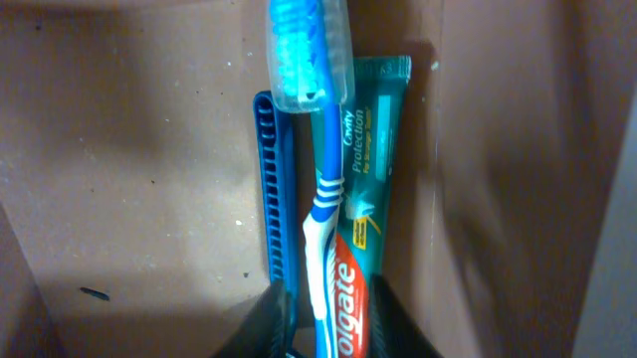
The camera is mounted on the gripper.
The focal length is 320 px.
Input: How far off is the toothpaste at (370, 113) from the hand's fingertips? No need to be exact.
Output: 2 in
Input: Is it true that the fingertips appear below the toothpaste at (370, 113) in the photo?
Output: yes
